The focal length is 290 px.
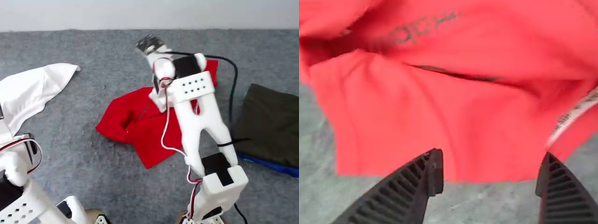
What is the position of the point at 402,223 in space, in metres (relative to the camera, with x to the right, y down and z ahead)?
(-0.014, 0.033, 0.090)

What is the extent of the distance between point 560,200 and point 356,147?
0.608 ft

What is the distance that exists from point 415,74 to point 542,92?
4.03 inches

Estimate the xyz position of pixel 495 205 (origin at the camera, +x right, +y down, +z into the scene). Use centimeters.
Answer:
(4.1, 8.3, 26.0)

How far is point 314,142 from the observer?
244 mm

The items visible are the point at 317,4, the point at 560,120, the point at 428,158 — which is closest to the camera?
the point at 428,158

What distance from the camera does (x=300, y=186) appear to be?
0.833ft

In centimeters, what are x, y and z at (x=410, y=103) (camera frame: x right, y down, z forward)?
(-3.0, -0.6, 23.5)

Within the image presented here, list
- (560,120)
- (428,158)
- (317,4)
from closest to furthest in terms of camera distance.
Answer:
(428,158), (317,4), (560,120)

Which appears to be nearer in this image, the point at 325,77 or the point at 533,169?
the point at 325,77

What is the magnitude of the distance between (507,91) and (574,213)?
151mm

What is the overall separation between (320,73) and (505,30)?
0.141 metres

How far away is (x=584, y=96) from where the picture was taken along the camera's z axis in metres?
0.235

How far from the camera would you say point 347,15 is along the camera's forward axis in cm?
21.1

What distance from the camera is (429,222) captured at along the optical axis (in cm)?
26.4

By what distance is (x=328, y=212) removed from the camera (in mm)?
261

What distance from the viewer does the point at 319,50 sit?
22.3 cm

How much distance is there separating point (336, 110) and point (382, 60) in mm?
54

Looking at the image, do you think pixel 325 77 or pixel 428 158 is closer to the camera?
pixel 428 158

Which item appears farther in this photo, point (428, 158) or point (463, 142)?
point (463, 142)

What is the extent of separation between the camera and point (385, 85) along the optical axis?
23.2cm

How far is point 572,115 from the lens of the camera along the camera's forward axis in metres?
0.239

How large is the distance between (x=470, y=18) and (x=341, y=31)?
0.093 metres
